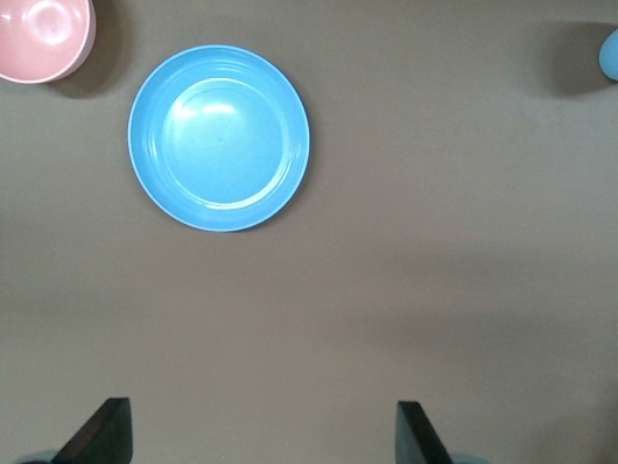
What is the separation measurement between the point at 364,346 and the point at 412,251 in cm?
13.2

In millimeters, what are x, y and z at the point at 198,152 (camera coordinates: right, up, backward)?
(-125, 90, -510)

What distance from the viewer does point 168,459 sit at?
58.5cm

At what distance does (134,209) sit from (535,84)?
1.561 feet

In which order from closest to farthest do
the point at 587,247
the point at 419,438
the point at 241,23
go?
the point at 419,438 < the point at 241,23 < the point at 587,247

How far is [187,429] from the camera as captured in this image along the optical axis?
576mm

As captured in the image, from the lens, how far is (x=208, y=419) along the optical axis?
0.574 metres

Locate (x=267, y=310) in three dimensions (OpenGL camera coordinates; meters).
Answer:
(-0.051, -0.097, -0.549)

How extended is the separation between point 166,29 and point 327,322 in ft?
1.251

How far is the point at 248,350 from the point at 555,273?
383mm

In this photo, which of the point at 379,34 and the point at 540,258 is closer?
the point at 379,34

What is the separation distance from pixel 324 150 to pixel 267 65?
11.0cm

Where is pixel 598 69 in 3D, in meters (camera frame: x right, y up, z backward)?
(0.316, 0.178, -0.503)

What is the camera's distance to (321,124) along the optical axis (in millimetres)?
512

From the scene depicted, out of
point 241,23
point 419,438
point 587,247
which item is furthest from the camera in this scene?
point 587,247

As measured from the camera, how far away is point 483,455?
58.4 centimetres

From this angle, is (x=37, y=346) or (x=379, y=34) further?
(x=37, y=346)

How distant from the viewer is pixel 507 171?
1.710 feet

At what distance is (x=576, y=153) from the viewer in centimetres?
51.8

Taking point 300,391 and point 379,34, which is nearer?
point 379,34

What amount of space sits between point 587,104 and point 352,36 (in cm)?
27.1

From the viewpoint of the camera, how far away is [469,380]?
22.23 inches

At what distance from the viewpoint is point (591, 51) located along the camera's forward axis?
0.500 m
